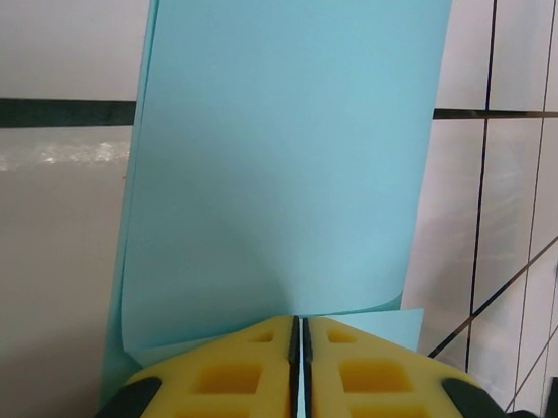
Question: need the TCP aimed at the paper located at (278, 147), camera frame up or down?
Answer: Needs to go up.

